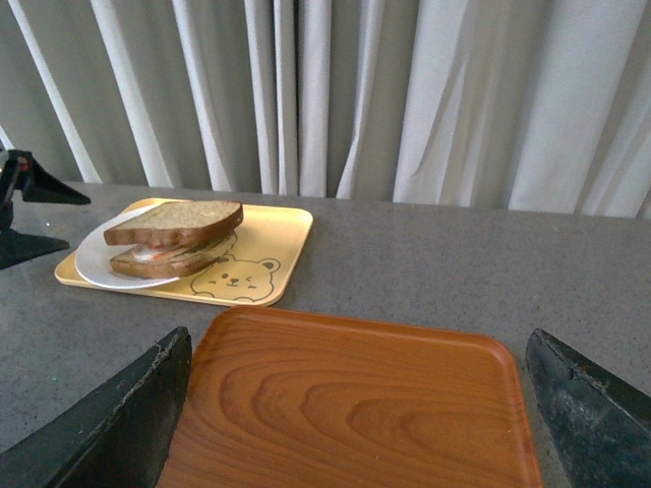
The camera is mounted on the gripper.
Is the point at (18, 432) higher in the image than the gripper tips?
No.
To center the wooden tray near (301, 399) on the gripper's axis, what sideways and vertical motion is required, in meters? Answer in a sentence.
To line the gripper up with the wooden tray near (301, 399) in its own frame, it should move 0.030m to the left and 0.229m down.
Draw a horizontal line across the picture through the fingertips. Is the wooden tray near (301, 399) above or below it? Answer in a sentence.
In the picture, the wooden tray near (301, 399) is below the fingertips.
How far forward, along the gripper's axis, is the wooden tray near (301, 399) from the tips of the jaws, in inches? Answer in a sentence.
To be level with the wooden tray near (301, 399), the gripper must still advance 6.7in.
